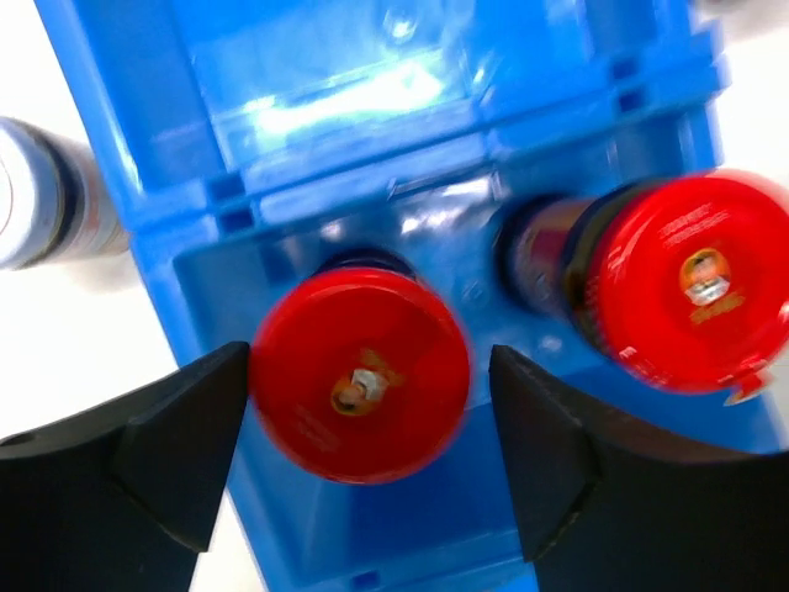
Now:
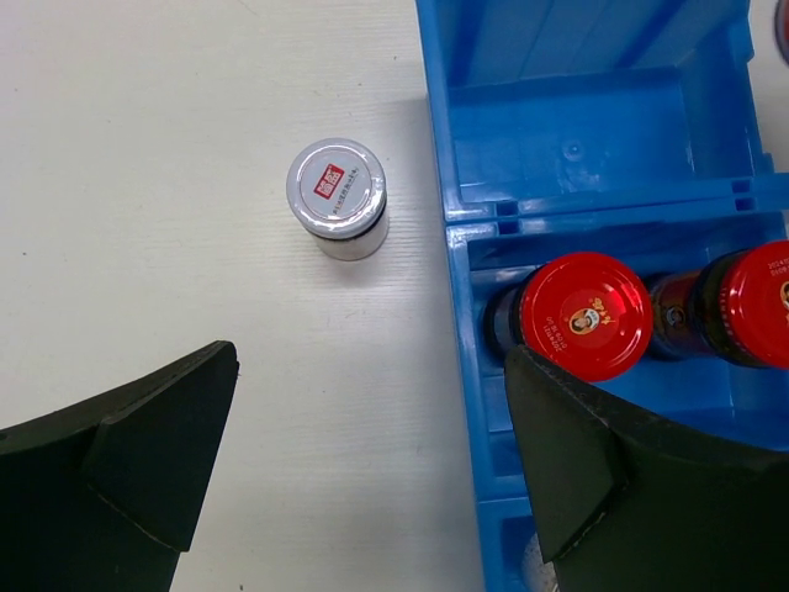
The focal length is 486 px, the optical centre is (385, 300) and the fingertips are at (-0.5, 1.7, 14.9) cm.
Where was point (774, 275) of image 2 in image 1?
[675, 241]
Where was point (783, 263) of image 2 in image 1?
[686, 222]
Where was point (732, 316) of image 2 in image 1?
[606, 310]
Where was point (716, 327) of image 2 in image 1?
[587, 318]
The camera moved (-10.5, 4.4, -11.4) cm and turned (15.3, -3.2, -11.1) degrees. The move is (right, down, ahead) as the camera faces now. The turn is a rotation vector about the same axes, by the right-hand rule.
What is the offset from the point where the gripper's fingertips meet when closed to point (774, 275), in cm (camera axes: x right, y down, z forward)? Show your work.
In image 1: (675, 241)
Lens distortion: small
Corrected for the turn = (675, 241) rotated by (-15.3, 3.2, 11.1) degrees = (713, 434)
Shift in y = 434 − 275 = 159 px
Pixels from centre = 434 − 300 = 134 px
Depth = (focal length × move down − pixels from centre × move ahead) / shift = (486 × 4.4 − 134 × (-11.4)) / 159 = (2138.4 − (-1527.6)) / 159 = 3666 / 159 = 23.1 cm
Right of the camera ≈ 18.8 cm
Down from the camera ≈ -1.2 cm
Offset = (right, down, depth) − fingertips = (18.8, -1.2, 23.1) − (-0.5, 1.7, 14.9) = (19.3, -2.9, 8.2) cm
Between the fingers? no
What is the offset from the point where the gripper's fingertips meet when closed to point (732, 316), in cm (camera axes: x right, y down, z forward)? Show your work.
In image 1: (606, 310)
Lens distortion: small
Corrected for the turn = (606, 310) rotated by (-15.3, 3.2, 11.1) degrees = (633, 495)
Shift in y = 495 − 316 = 179 px
Pixels from centre = 495 − 300 = 195 px
Depth = (focal length × move down − pixels from centre × move ahead) / shift = (486 × 4.4 − 195 × (-11.4)) / 179 = (2138.4 − (-2223)) / 179 = 4361.4 / 179 = 24.4 cm
Right of the camera ≈ 17.7 cm
Down from the camera ≈ 0.8 cm
Offset = (right, down, depth) − fingertips = (17.7, 0.8, 24.4) − (-0.5, 1.7, 14.9) = (18.2, -0.9, 9.5) cm
Between the fingers? no
